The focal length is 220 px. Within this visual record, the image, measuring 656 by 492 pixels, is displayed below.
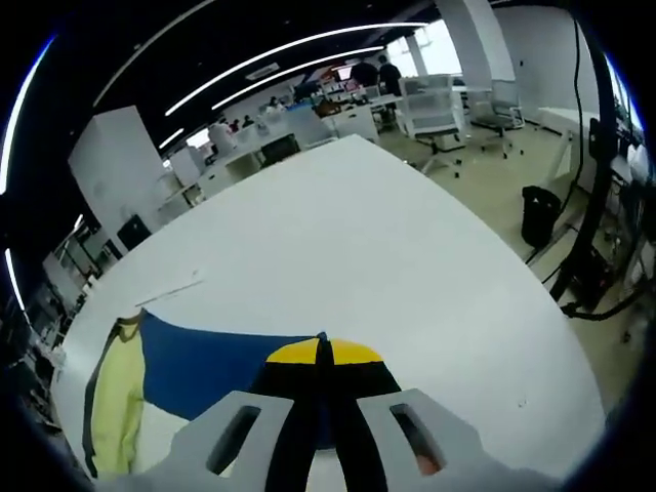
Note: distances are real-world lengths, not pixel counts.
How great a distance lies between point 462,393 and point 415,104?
1.928 m

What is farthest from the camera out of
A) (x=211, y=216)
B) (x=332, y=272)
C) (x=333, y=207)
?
(x=211, y=216)

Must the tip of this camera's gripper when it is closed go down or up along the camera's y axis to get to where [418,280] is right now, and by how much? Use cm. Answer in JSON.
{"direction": "up", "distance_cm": 2.0}

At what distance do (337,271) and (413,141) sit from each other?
312.8cm

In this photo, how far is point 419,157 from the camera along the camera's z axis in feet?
7.166

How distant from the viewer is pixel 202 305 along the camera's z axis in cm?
30.0

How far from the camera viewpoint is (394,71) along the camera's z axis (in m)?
3.045

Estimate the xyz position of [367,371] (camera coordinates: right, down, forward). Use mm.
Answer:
(18, 52, 78)

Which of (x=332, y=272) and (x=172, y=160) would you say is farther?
(x=172, y=160)

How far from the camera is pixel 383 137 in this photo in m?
3.236

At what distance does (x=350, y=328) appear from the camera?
0.635 feet

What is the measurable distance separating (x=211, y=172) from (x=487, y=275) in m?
2.397

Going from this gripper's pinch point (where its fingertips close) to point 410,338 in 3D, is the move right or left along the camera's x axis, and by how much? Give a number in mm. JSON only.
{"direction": "right", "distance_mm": 62}

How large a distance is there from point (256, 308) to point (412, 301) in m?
0.184

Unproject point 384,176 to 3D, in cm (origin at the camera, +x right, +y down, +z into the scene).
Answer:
(12.1, -13.8, 40.8)

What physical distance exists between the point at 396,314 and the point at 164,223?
319.3 centimetres

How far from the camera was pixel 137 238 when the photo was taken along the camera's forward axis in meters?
1.992

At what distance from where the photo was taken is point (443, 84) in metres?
1.258

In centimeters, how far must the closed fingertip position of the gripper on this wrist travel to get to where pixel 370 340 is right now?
6.4

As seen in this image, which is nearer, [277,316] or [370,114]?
[277,316]

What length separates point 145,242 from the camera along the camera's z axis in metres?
0.902

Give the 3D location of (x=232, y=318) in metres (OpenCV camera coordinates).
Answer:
(-0.122, 0.095, 0.257)

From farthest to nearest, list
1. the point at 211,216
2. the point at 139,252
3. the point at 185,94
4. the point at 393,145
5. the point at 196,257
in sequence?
the point at 185,94 > the point at 393,145 > the point at 139,252 > the point at 211,216 > the point at 196,257

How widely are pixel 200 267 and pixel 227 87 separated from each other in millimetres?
6061

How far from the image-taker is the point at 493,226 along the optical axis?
3.643 ft

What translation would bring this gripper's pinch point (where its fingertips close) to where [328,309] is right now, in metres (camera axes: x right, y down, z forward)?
(-0.007, 0.011, 0.093)

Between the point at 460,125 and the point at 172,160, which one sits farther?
the point at 172,160
